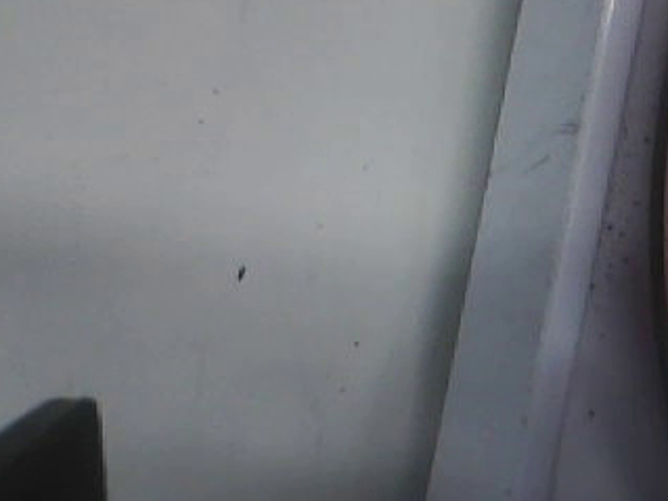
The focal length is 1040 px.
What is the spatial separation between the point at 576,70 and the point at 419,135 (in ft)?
0.161

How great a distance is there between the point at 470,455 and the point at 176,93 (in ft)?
0.287

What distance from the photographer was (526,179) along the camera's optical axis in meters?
0.189

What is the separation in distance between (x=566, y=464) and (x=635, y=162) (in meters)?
0.058

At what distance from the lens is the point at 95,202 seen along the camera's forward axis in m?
0.199

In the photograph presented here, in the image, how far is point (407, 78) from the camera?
0.217 m

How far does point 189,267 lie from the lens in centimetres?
20.8

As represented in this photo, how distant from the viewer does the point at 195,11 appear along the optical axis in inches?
7.83

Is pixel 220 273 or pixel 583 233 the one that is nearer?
pixel 583 233

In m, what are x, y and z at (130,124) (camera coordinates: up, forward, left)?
(0.023, 0.199, 0.037)

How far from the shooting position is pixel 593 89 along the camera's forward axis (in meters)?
0.175

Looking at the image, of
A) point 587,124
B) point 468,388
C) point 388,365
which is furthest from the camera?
point 388,365

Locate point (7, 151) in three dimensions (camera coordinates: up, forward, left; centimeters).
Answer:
(1.8, 19.2, 5.7)

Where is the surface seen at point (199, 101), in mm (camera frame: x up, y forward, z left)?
(28, 203, 25)

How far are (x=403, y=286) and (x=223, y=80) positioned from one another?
0.058 meters

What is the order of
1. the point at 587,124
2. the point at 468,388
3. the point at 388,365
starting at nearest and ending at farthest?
the point at 587,124 → the point at 468,388 → the point at 388,365

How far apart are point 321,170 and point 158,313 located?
0.042 m

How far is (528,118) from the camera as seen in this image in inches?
7.47

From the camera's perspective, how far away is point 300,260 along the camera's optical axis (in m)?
0.216

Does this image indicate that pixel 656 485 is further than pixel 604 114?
Yes

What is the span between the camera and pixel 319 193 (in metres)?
0.215
